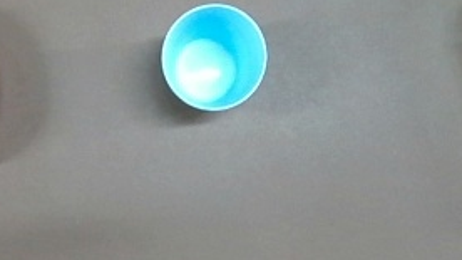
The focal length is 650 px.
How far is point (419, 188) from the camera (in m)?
0.56
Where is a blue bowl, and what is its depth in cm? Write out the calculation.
Position in the image: (215, 54)
Opposite edges: (214, 4), (214, 109)
Span in the image = 109 - 4 = 105 px
Real span ~ 8.4 cm
Distance = focal length * real span / span in the image = 650 * 8.4 / 105 = 52.0 cm
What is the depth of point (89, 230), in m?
0.57
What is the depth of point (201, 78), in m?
0.55
